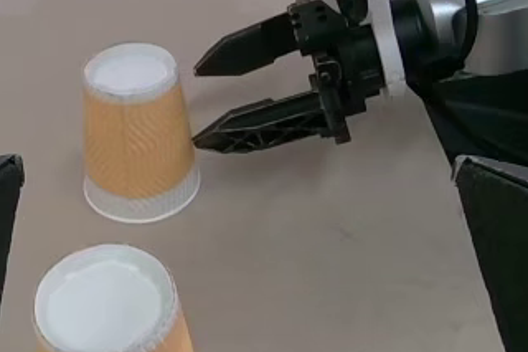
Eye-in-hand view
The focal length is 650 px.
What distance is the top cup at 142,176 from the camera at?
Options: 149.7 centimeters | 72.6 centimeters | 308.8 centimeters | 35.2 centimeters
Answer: 35.2 centimeters
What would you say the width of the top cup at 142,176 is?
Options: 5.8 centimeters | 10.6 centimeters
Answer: 5.8 centimeters
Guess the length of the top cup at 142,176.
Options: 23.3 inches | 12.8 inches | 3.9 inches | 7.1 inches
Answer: 3.9 inches
